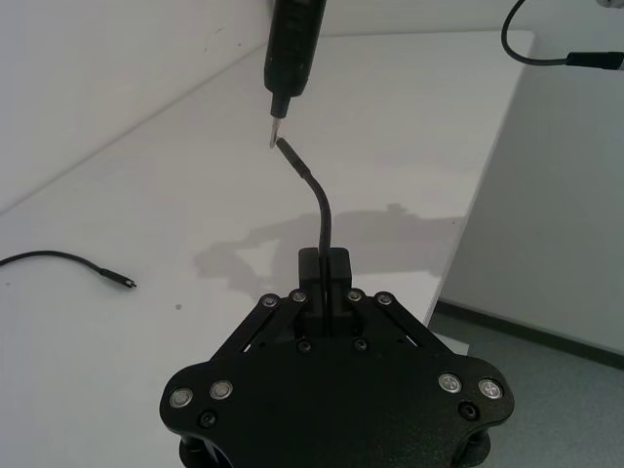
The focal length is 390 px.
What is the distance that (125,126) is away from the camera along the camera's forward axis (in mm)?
578

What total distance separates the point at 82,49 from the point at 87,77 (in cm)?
3.5

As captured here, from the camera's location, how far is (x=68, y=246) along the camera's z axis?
1.261ft

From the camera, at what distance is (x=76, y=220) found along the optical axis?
417 mm

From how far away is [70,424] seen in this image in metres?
0.236

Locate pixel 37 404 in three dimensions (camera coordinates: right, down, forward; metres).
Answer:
(-0.182, 0.112, 0.252)

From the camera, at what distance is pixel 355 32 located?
71.5cm

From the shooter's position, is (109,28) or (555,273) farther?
(555,273)

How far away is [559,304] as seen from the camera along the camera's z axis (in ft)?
2.698

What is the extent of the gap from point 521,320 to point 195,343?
2.842 ft

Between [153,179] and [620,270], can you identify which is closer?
[153,179]

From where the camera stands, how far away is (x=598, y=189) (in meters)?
0.655

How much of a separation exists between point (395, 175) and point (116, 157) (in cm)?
37.9

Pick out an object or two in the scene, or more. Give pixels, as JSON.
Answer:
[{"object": "cord", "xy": [322, 210]}]

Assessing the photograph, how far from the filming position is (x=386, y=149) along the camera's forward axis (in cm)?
40.4

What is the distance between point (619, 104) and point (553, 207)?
0.660ft

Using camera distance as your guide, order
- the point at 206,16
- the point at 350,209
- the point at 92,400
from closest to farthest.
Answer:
the point at 92,400
the point at 350,209
the point at 206,16

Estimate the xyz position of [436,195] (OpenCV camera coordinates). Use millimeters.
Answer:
(109, -35, 335)
